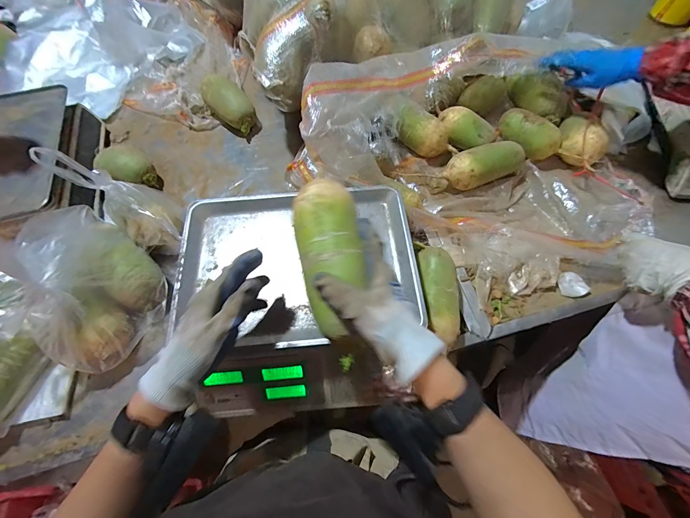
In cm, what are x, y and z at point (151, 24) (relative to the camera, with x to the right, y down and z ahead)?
(-53.2, -64.5, 85.7)

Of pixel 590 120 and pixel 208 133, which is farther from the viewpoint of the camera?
pixel 208 133

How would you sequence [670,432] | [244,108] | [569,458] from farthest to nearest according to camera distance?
[569,458] → [244,108] → [670,432]

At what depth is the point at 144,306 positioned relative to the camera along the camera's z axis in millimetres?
513

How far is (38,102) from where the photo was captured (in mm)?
651

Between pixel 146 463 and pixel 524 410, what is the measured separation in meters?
0.725

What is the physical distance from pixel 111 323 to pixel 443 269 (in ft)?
1.702

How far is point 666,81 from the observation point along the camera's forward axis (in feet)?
1.675

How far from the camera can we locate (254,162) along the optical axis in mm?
708

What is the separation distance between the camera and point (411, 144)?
0.651 meters

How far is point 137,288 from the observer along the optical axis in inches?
19.75

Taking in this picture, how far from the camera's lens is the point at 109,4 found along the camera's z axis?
0.753m

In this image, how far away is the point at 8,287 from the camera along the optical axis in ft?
1.618

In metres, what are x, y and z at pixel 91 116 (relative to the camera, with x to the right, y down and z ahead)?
(-0.565, -0.317, 0.693)

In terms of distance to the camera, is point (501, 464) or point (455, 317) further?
point (455, 317)

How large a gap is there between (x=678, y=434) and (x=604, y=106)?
2.083 feet

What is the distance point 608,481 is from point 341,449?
116.4cm

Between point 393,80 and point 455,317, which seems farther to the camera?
point 393,80

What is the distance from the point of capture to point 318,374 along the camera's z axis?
434 mm

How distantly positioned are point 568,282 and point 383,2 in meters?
0.637

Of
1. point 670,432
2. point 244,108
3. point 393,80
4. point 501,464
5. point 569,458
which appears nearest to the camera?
point 501,464

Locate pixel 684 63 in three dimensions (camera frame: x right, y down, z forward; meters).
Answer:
(0.525, -0.302, 0.480)

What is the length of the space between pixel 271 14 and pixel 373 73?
0.226 meters
